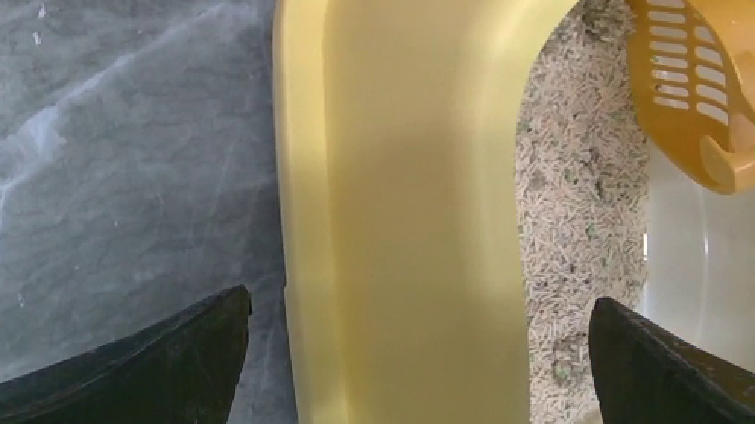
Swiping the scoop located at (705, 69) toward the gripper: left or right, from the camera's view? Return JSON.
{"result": "left"}
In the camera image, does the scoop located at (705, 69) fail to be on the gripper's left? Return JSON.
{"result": "yes"}
